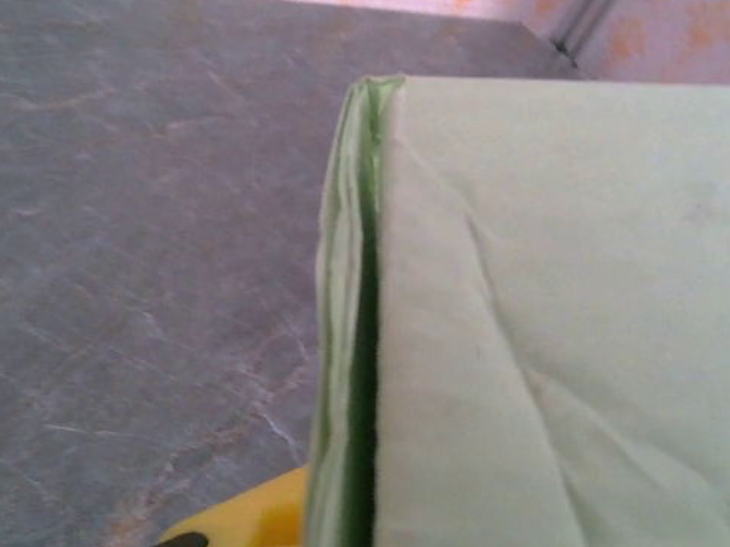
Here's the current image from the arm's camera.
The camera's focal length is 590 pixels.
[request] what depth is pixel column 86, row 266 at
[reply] 9.6 in.
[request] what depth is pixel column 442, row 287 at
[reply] 2.8 in.
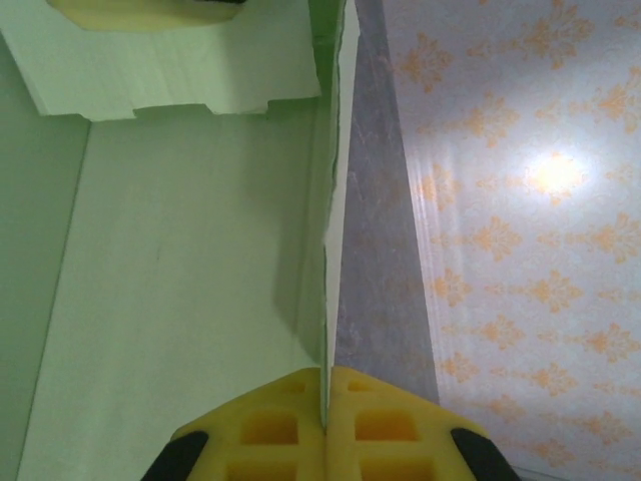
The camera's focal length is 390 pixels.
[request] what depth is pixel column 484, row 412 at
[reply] 23.9 in.
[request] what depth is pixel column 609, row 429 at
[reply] 20.7 in.
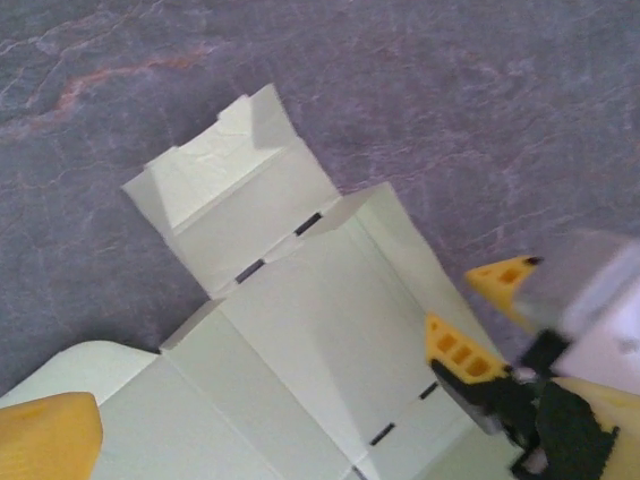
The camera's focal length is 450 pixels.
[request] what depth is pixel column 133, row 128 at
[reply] 9.5 in.
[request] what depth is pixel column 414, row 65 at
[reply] 12.1 in.
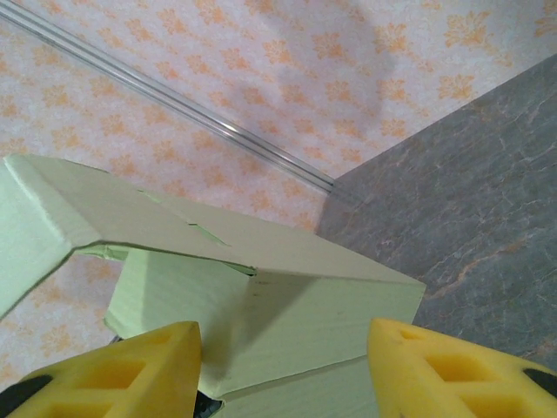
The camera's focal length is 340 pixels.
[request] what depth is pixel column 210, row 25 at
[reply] 22.4 in.
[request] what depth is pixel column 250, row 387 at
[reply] 4.0 in.
